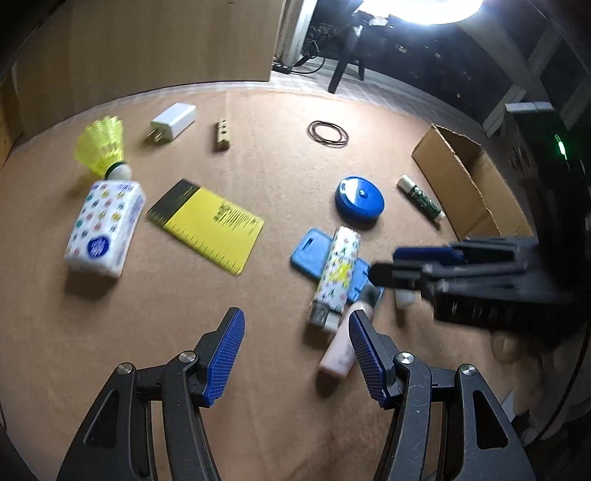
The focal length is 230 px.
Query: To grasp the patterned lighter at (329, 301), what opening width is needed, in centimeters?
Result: 2.2 cm
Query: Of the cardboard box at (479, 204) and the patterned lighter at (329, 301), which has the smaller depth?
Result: The patterned lighter
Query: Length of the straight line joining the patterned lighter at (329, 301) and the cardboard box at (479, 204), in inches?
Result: 8.4 in
